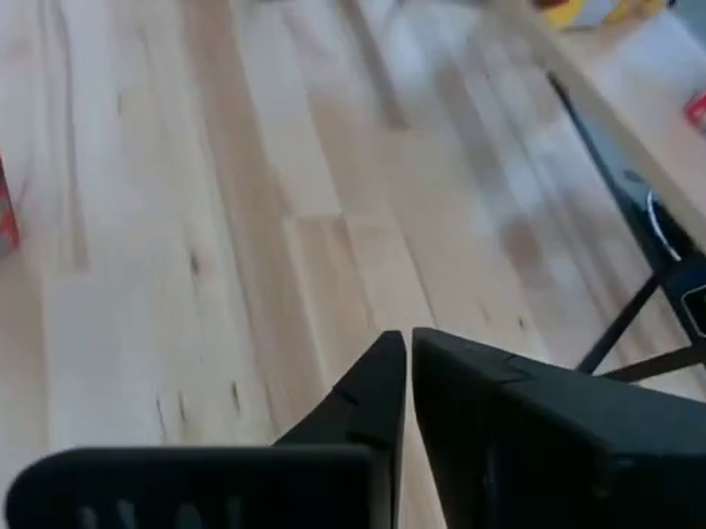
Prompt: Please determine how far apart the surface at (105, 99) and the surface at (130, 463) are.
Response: 14.0 in

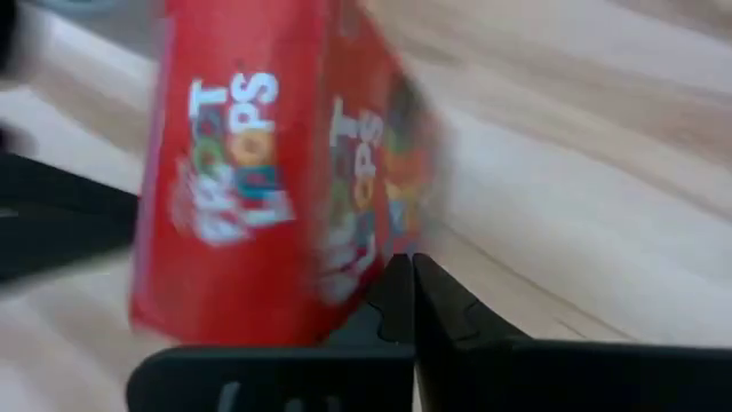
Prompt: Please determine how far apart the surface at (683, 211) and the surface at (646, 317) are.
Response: 1.8 in

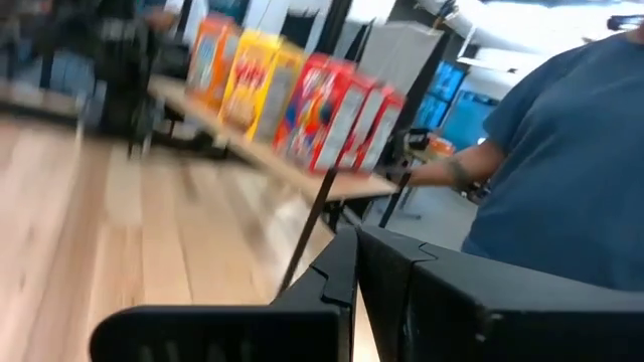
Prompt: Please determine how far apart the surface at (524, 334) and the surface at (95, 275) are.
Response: 16.6 in

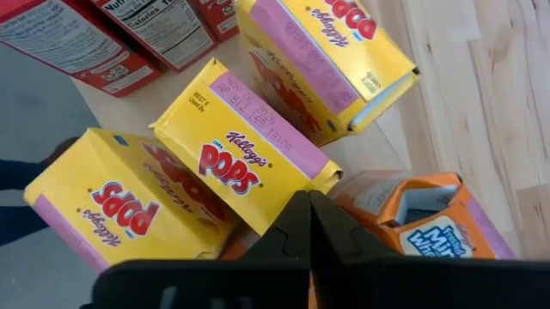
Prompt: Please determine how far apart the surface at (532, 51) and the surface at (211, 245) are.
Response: 19.2 in

